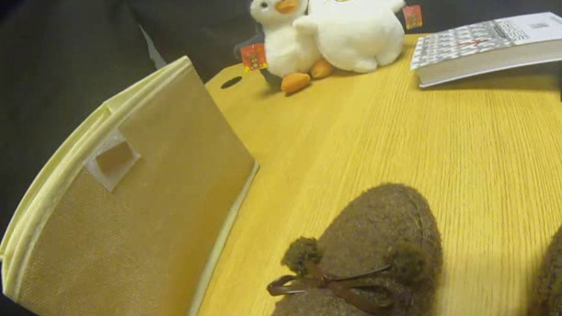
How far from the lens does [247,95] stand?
24.36 inches

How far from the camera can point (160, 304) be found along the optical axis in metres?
0.223

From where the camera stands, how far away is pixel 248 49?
0.484 meters

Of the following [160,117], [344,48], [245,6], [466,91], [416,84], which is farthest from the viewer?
[245,6]

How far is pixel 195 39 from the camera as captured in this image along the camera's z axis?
0.932m

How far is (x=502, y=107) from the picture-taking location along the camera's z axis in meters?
0.284

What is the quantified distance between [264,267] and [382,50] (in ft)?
1.355

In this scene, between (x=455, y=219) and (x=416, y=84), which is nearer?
(x=455, y=219)

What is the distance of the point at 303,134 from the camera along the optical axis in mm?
405

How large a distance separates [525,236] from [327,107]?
0.326m

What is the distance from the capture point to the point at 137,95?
229mm

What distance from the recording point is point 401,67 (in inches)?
17.56

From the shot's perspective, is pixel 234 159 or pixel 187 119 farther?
pixel 234 159

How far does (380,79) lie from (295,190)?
249mm

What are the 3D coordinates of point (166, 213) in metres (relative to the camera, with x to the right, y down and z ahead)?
(-0.104, 0.049, 0.251)

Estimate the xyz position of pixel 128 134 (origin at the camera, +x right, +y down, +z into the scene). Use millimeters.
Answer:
(-124, -28, 220)

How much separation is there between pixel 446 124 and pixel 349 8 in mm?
280

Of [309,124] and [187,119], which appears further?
[309,124]

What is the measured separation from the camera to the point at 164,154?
25.4cm

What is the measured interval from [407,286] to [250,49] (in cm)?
47.4

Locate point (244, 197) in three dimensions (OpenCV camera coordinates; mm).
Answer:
(-44, 52, 353)

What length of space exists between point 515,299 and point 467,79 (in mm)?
340

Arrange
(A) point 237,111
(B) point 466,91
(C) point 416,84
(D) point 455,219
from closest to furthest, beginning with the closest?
(D) point 455,219 < (B) point 466,91 < (C) point 416,84 < (A) point 237,111
